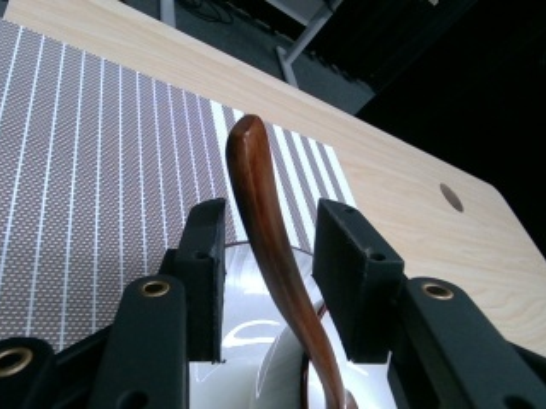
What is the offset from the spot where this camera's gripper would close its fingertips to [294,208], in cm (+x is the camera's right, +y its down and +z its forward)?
(1.7, -0.4, 18.5)

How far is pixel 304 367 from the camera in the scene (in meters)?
0.11

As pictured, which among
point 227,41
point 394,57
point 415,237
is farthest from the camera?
point 394,57

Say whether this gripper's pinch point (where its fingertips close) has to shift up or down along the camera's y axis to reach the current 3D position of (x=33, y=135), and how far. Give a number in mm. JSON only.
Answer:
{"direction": "up", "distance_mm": 45}

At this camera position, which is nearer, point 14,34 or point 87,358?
point 87,358

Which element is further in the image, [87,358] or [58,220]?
[58,220]

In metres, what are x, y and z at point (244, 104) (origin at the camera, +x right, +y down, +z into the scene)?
(-0.027, -0.092, 0.341)

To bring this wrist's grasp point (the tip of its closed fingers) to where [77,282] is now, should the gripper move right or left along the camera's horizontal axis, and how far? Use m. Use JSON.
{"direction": "left", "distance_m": 0.090}

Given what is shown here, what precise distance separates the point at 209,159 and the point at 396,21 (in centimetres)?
260.8

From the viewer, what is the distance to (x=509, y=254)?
566mm

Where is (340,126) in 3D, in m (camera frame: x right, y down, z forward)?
(0.079, -0.092, 0.449)

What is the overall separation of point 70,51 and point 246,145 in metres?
0.24

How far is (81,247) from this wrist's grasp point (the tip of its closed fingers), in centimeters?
11.1

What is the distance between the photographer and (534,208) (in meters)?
1.30

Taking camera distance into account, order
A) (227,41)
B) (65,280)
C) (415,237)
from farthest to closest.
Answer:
(227,41)
(415,237)
(65,280)

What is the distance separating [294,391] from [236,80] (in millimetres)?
300

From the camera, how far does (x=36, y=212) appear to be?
0.552 feet

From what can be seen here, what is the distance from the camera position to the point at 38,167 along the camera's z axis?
0.18 metres

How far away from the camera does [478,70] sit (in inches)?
60.72

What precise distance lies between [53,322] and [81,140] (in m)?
0.11

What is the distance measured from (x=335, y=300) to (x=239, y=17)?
2.41m

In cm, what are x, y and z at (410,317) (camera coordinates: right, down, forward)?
(2.4, 2.0, 6.7)

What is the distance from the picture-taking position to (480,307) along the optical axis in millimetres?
411

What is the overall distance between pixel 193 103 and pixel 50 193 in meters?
0.14

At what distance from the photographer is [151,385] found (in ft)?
0.15

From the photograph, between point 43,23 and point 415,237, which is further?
point 415,237

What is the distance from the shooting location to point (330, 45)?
253.1cm
